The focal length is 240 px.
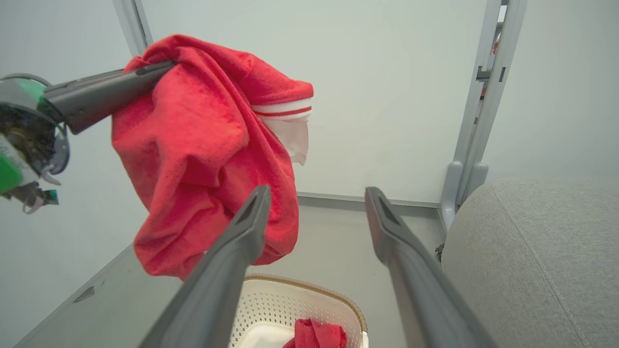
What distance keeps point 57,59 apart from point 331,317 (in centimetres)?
79.6

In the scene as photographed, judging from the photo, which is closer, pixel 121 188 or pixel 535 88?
pixel 535 88

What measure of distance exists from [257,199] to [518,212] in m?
0.41

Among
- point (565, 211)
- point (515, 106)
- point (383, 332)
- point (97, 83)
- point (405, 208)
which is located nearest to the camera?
point (97, 83)

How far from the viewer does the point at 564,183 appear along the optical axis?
359 mm

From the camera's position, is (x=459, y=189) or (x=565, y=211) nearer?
(x=565, y=211)

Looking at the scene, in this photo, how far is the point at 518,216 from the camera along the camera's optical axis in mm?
333

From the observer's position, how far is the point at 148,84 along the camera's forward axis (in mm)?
141

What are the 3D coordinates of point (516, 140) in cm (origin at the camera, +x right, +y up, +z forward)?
(54.5, 8.6, 60.8)

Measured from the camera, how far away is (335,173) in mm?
798

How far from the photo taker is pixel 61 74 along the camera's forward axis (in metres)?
0.50

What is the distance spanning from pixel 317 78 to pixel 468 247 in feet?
1.76

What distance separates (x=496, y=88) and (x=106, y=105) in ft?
2.44

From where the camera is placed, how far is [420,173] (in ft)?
2.38

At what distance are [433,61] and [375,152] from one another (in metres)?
0.28

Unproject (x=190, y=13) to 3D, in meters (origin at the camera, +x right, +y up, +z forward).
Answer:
(-0.342, 0.458, 0.664)

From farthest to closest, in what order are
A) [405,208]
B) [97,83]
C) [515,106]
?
[405,208] → [515,106] → [97,83]

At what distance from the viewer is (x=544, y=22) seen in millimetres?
484

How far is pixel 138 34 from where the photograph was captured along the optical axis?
0.68 metres

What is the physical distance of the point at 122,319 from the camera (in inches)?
22.24

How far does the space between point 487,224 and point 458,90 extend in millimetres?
383

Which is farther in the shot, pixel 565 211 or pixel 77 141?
pixel 77 141

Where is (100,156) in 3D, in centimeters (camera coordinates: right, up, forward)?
(-54.0, 4.3, 59.3)
